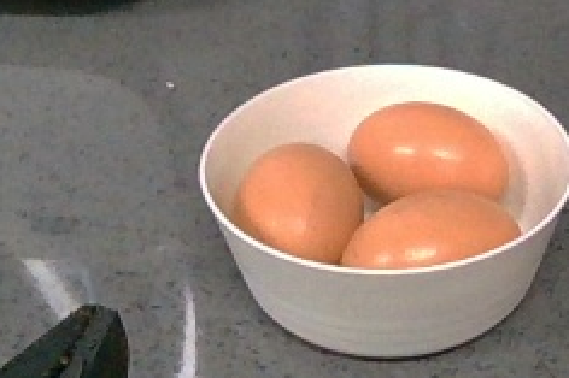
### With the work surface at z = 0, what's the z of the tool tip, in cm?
14.1

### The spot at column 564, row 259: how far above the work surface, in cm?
0.0

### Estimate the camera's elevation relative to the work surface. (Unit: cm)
21.1

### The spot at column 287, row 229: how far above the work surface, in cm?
3.7

